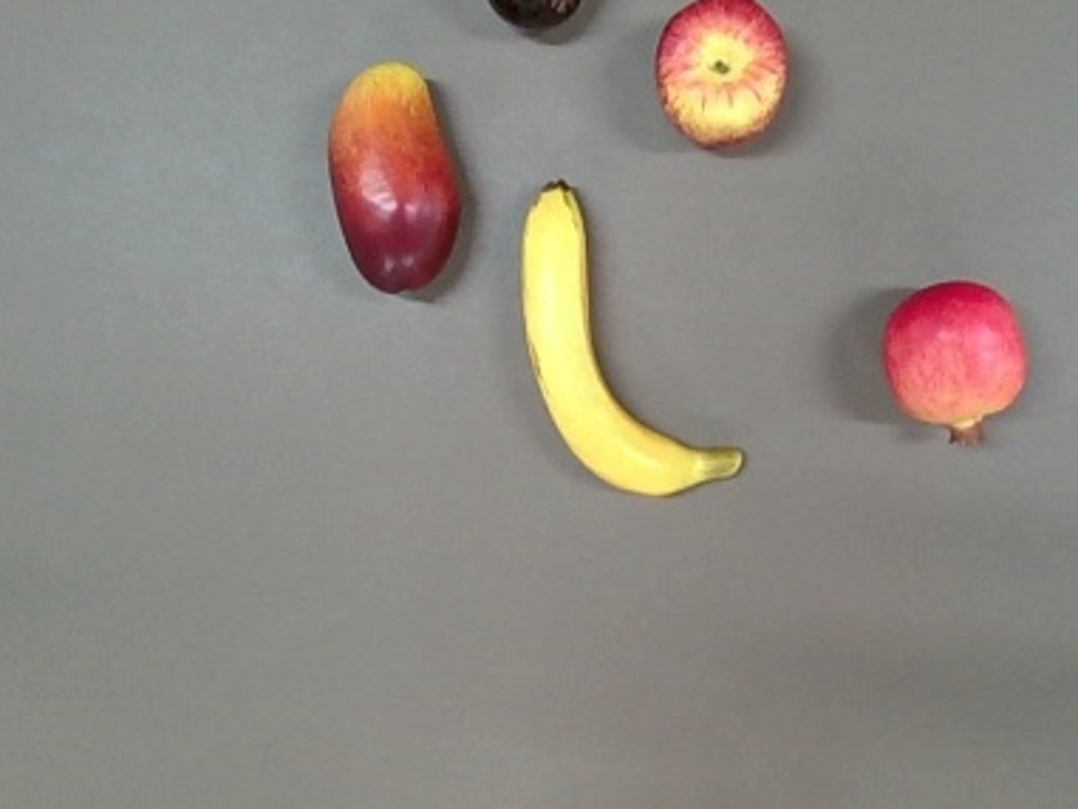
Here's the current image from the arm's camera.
[INFO] the apple seen at column 725, row 57 aperture needed: 68 millimetres
